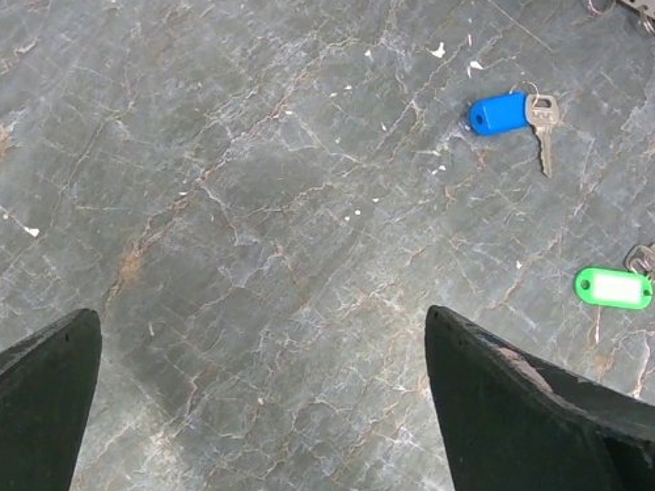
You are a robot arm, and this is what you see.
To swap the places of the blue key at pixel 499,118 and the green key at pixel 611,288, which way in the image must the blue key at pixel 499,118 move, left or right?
right

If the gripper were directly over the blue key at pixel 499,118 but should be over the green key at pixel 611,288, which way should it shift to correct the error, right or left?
right

